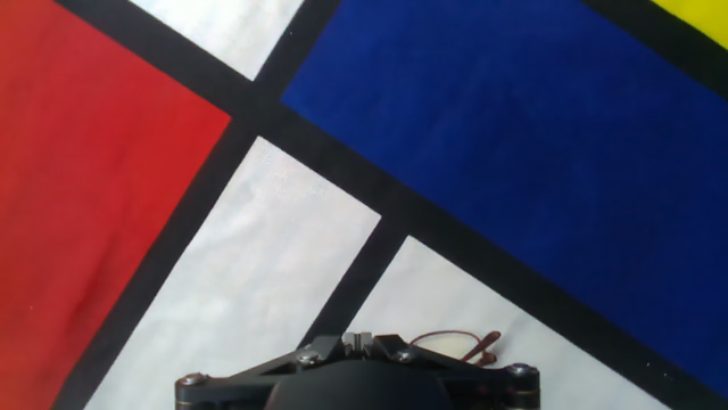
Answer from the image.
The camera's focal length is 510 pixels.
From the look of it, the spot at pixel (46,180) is 34.3 cm from the camera.
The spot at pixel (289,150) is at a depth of 33.9 cm.
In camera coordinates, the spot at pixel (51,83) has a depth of 34.0 cm.
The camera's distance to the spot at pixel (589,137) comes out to 33.4 cm.
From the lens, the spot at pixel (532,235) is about 33.8 cm away.
